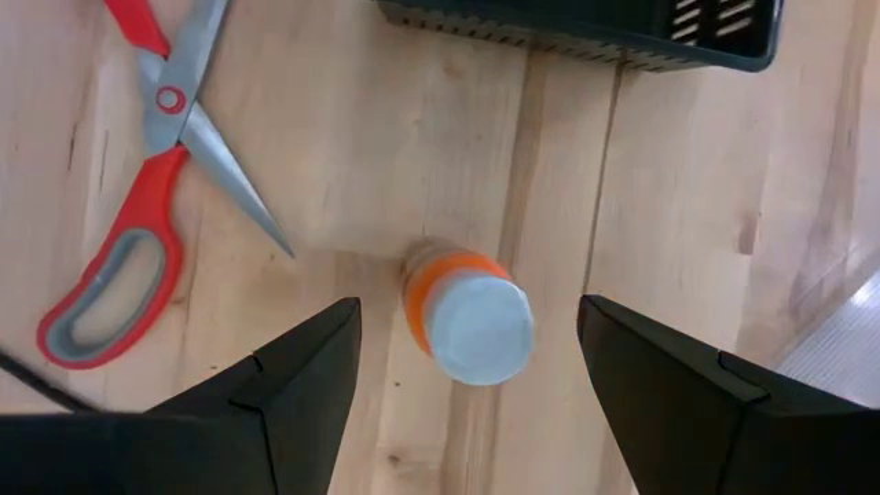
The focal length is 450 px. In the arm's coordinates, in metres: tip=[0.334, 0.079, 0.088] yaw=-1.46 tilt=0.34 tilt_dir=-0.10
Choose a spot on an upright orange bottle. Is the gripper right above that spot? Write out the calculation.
Upright orange bottle: at (465, 315)
Spot straight below the gripper: (479, 322)
Gap right in the image ≈ -0.004 m
Gap up in the image ≈ 0.001 m
Image right, in the arm's axes = (cos(yaw), sin(yaw)) = (cos(-1.46), sin(-1.46)) = (0.111, -0.994)
Image up, in the arm's axes = (-sin(yaw), cos(yaw)) = (0.994, 0.111)
Move = gap right × image right + gap up × image up = -0.004 × (0.111, -0.994) + 0.001 × (0.994, 0.111) = (0.001, 0.004) m
Goal = tip + move = (0.334, 0.079) + (0.001, 0.004) = (0.335, 0.083) m
Distance to move = √(0.001² + 0.004²) = 0.004 m
Lined up (within 0.02 m)? 0.004 < 0.02, so yes
